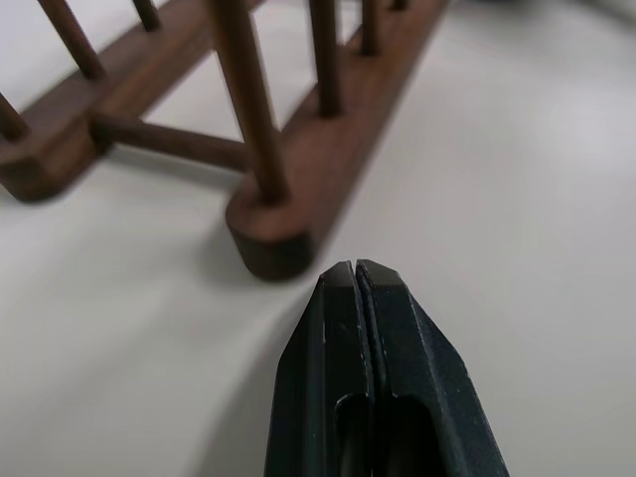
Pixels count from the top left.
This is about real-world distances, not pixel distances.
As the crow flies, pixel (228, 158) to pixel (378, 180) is 5 centimeters.
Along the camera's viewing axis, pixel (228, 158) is 12 centimeters out.
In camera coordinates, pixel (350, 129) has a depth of 12 centimeters.
